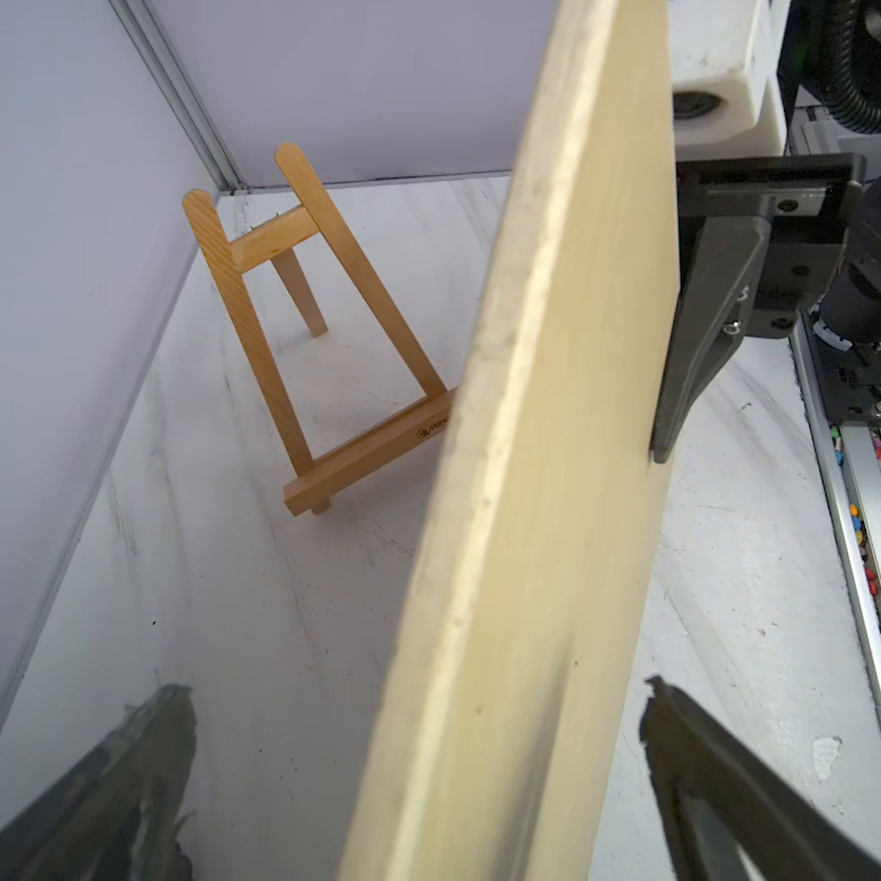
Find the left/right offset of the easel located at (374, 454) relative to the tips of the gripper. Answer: Left 1.9 inches.
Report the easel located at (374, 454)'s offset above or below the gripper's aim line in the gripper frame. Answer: Down 5.1 inches.
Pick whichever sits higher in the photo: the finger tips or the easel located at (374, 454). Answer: The easel located at (374, 454).
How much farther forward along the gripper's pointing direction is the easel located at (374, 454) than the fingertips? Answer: 12.9 inches.
